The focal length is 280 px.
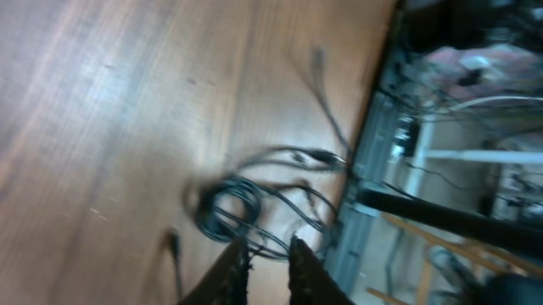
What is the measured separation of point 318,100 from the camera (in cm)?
37.1

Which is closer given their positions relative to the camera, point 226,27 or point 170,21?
point 170,21

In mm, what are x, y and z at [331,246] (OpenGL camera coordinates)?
(81, -129, -379)

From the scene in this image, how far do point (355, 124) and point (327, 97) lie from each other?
0.061 meters

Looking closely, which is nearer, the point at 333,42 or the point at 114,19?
the point at 114,19

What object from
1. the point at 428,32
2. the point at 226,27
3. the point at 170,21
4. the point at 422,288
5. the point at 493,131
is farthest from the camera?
the point at 493,131

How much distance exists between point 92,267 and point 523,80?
1.794 metres

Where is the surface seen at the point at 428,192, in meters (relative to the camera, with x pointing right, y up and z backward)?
(0.990, -0.252, -1.735)

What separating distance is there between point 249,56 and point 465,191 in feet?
6.971

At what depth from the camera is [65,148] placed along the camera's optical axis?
258 millimetres

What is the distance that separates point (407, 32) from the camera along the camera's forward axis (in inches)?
15.03

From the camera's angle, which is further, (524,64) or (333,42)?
(524,64)

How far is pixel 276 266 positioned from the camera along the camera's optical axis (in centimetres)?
35.7

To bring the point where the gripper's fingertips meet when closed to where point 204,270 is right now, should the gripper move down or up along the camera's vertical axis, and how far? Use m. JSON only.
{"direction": "down", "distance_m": 0.103}

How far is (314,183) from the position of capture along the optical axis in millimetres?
375

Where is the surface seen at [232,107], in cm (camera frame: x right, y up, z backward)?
(-4.7, 5.4, -32.3)

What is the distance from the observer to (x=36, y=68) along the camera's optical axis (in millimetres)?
246

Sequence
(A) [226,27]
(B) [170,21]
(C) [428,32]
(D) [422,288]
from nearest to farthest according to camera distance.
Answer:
(B) [170,21] < (A) [226,27] < (C) [428,32] < (D) [422,288]

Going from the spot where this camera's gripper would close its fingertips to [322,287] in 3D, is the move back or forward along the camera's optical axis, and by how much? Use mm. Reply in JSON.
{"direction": "back", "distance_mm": 34}

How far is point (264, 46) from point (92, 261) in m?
0.299

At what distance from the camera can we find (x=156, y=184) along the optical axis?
29.3 cm

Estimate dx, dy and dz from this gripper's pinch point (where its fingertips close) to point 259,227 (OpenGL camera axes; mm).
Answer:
(-15, -59, -249)

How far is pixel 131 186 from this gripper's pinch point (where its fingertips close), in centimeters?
23.7

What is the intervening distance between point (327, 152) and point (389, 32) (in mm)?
209

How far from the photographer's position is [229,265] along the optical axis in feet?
0.232

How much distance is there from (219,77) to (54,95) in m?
0.157

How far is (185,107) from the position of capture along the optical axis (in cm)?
30.1
